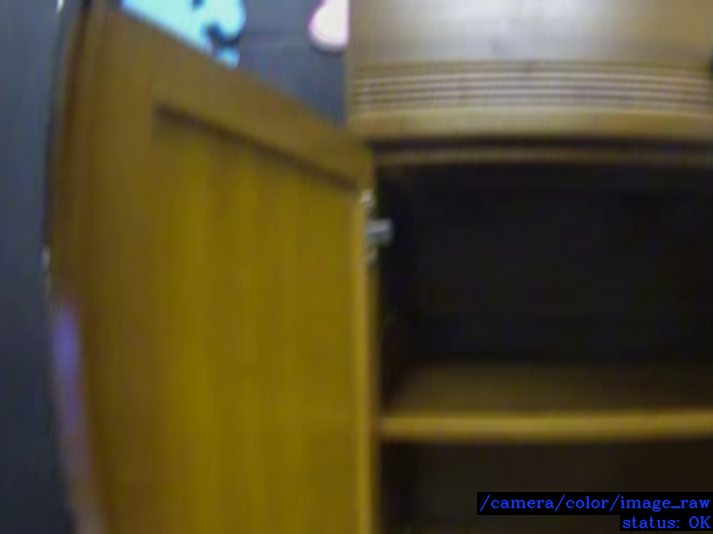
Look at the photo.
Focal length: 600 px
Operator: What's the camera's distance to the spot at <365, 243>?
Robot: Around 38.8 centimetres.
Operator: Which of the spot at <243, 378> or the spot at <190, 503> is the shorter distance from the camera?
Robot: The spot at <190, 503>.
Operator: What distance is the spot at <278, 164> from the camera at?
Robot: Around 28.1 centimetres.
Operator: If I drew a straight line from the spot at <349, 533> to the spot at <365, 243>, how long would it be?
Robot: Around 23.0 centimetres.
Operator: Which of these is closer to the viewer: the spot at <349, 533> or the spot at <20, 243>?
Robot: The spot at <349, 533>.
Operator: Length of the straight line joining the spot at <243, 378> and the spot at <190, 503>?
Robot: Around 6.9 centimetres.
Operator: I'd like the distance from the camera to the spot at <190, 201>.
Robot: Around 21.3 centimetres.
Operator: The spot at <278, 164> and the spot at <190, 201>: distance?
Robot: Around 7.7 centimetres.
